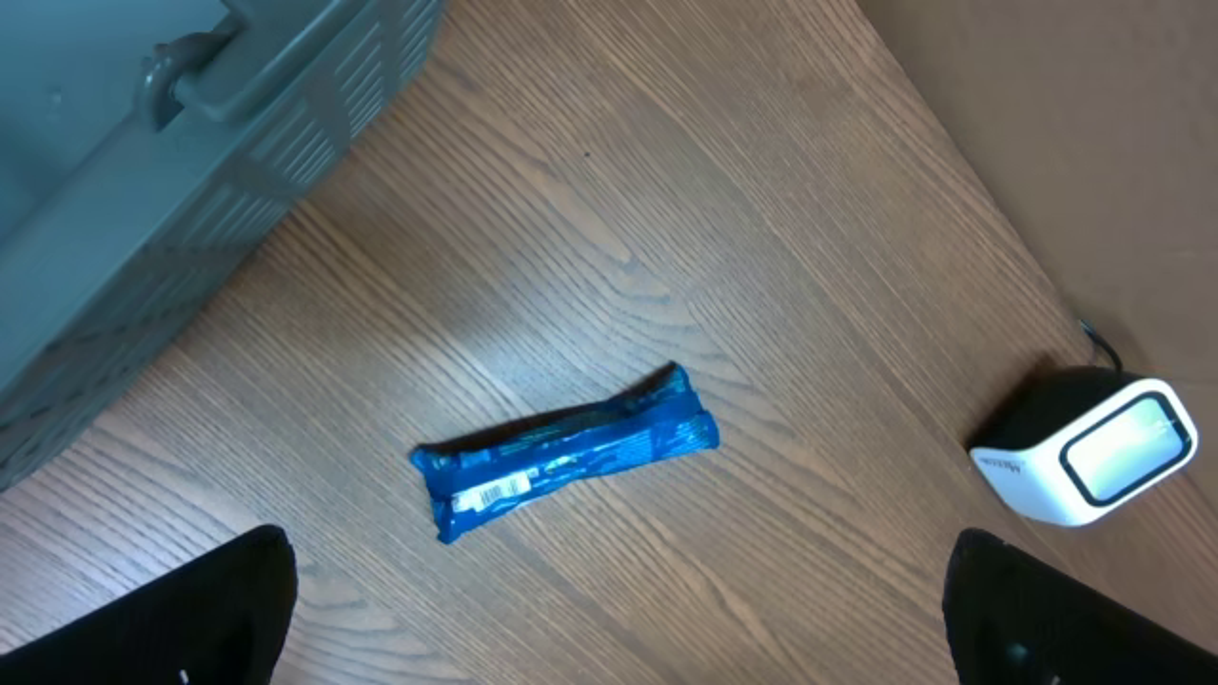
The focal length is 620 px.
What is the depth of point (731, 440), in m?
0.456
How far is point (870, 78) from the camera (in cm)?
46.0
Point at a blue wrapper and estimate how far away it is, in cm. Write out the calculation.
Pixel: (628, 430)
Edges: (431, 496), (698, 399)
Size in pixels = sqrt((698 - 431)^2 + (496 - 399)^2) = 284 px
Actual size: about 18.1 cm
Distance = focal length * actual size / size in pixels = 620 * 18.1 / 284 = 39.5 cm
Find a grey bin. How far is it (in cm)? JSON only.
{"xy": [141, 206], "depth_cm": 16.2}
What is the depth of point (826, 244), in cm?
46.3
